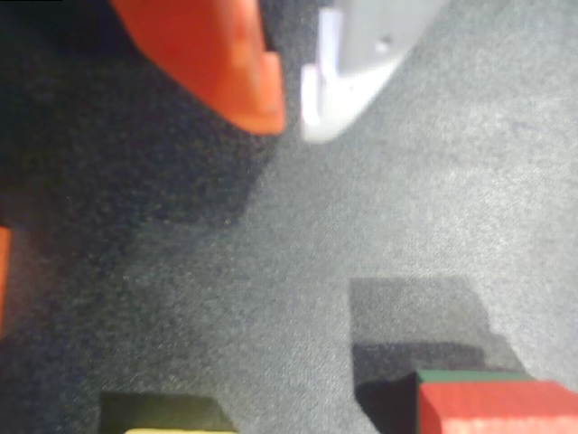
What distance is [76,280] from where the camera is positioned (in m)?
0.146

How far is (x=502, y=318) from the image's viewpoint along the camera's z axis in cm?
15.7

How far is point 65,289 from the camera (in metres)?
0.146

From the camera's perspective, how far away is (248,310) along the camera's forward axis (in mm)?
150

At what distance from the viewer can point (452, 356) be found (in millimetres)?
155

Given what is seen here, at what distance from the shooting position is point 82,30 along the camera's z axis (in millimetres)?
144

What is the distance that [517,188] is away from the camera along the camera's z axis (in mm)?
156

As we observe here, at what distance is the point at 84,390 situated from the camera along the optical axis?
0.479 feet

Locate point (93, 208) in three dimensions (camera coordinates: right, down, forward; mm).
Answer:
(-54, -1, 146)

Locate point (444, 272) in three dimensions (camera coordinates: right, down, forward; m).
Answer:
(0.036, 0.015, 0.155)

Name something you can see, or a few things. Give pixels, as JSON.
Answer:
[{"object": "red cube", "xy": [497, 409]}]

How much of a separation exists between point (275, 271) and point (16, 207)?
0.220 feet

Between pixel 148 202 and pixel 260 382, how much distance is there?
5.4 centimetres

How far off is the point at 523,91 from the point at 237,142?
0.253 ft

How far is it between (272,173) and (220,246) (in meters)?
0.023
